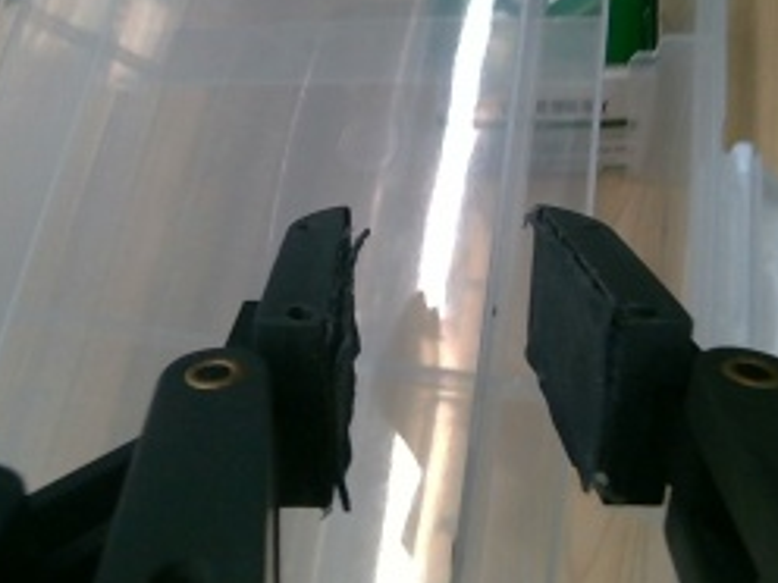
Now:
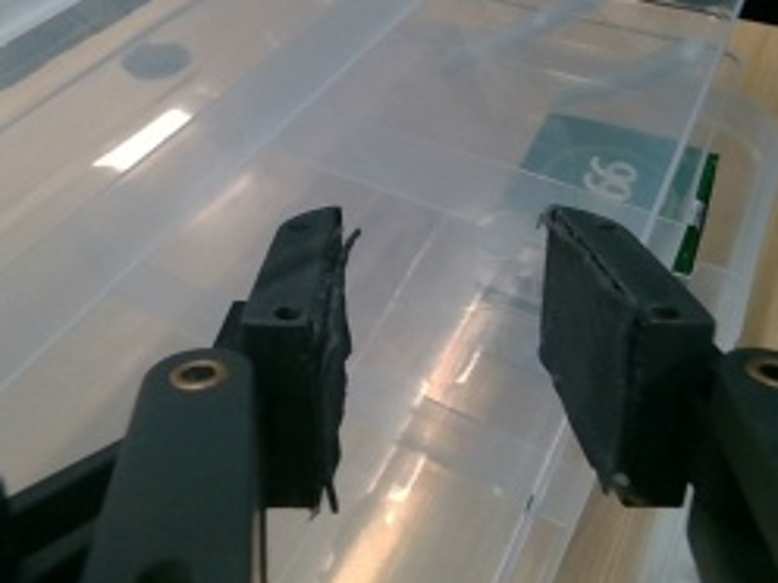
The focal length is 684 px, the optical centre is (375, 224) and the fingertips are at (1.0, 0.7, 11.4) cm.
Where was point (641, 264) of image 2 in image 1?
[619, 262]
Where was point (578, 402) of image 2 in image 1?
[561, 402]
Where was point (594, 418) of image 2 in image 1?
[576, 417]
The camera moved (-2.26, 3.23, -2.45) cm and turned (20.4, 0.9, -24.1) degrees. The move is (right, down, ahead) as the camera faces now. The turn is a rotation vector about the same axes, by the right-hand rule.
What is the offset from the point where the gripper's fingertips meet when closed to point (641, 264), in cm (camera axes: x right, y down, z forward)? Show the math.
In image 1: (619, 262)
Lens distortion: small
Without the rotation = (619, 262) rotated by (-20.4, -0.9, 24.1) degrees = (539, 624)
Parallax in y = 624 − 264 = 360 px
Pixels from centre = 624 − 224 = 400 px
Depth = (focal length × move down − pixels from centre × move ahead) ÷ parallax = (684 × 3.23 − 400 × (-2.45)) ÷ 360 = (2209.32 − (-980)) ÷ 360 = 3189.32 ÷ 360 = 8.9 cm
Right of the camera = (x − centre x) × depth ÷ focal length = (641 − 375) × 8.9 ÷ 684 = 3.5 cm
Down from the camera = (y − centre y) × depth ÷ focal length = (264 − 224) × 8.9 ÷ 684 = 0.5 cm
Offset = (right, down, depth) − fingertips = (3.5, 0.5, 8.9) − (1.0, 0.7, 11.4) = (2.5, -0.2, -2.5) cm
Between the fingers? maybe
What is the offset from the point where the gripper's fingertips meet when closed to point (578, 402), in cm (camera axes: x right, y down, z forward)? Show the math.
In image 1: (561, 402)
Lens distortion: small
Without the rotation = (561, 402) rotated by (-20.4, -0.9, 24.1) degrees = (422, 771)
Parallax in y = 771 − 402 = 369 px
Pixels from centre = 771 − 224 = 547 px
Depth = (focal length × move down − pixels from centre × move ahead) ÷ parallax = (684 × 3.23 − 547 × (-2.45)) ÷ 369 = (2209.32 − (-1340.15)) ÷ 369 = 3549.47 ÷ 369 = 9.6 cm
Right of the camera = (x − centre x) × depth ÷ focal length = (578 − 375) × 9.6 ÷ 684 = 2.8 cm
Down from the camera = (y − centre y) × depth ÷ focal length = (402 − 224) × 9.6 ÷ 684 = 2.5 cm
Offset = (right, down, depth) − fingertips = (2.8, 2.5, 9.6) − (1.0, 0.7, 11.4) = (1.8, 1.8, -1.8) cm
Between the fingers? maybe
